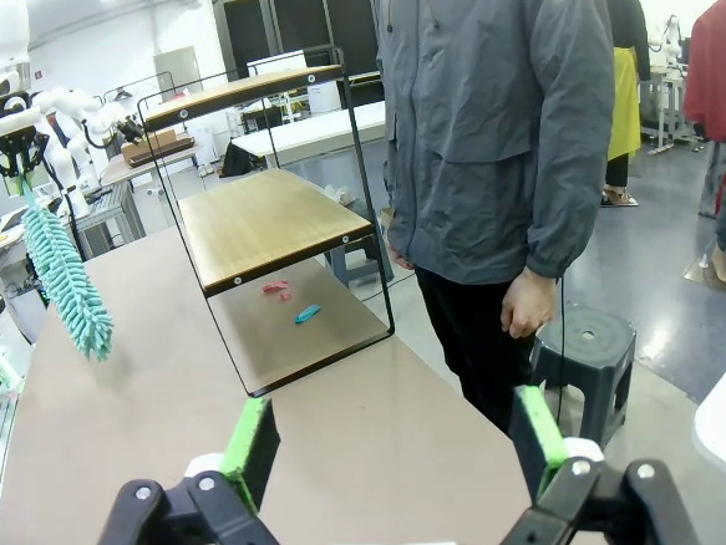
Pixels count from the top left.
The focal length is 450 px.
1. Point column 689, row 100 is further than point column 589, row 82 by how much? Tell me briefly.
By about 97.8 centimeters.
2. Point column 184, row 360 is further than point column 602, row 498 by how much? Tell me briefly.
By about 53.5 centimeters.
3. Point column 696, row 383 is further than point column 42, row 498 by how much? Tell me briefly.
By about 83.2 centimeters.
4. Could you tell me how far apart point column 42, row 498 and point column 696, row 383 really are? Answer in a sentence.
They're about 178.3 centimeters apart.
